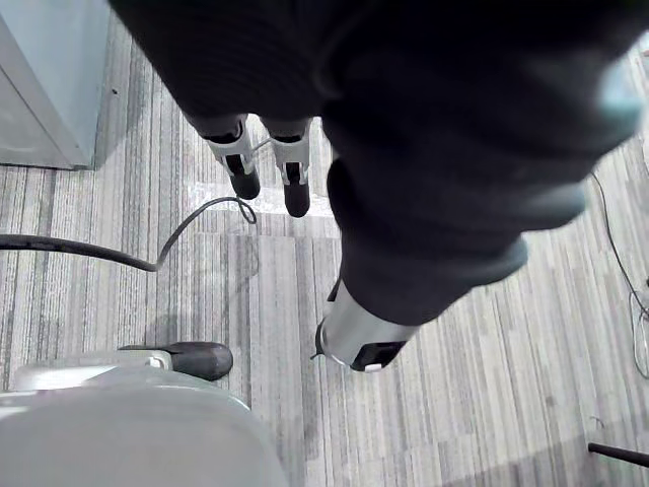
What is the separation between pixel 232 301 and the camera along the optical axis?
0.63m

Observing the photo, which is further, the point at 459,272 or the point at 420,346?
the point at 420,346

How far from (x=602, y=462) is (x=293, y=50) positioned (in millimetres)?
1467

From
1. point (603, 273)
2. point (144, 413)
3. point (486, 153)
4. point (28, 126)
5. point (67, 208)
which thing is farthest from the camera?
point (603, 273)

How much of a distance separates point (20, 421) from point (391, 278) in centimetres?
18.1

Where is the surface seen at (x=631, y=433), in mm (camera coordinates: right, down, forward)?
(1061, 633, 1075)

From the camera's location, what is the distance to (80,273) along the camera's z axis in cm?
56.3

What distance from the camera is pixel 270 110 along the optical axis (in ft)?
0.29

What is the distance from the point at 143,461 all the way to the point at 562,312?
1.22 metres

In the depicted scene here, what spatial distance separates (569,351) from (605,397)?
240mm

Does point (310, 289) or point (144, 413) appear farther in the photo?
point (310, 289)

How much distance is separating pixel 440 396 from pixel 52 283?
0.86 metres

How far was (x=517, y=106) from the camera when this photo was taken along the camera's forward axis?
47mm

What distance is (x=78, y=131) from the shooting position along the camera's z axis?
1.666 ft

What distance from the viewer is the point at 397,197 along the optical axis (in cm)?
6.7

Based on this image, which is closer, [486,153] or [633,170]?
[486,153]

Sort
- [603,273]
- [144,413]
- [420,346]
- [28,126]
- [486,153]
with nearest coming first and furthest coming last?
[486,153] → [144,413] → [28,126] → [420,346] → [603,273]

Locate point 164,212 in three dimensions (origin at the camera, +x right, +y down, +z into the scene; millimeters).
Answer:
(-318, -80, 585)

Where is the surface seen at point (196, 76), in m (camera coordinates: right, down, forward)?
(-0.035, -0.045, 0.078)

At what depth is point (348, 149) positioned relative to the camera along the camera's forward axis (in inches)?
2.65

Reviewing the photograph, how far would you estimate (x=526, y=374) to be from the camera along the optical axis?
909 millimetres

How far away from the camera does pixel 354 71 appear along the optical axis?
0.06 meters

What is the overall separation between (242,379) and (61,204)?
1.483ft
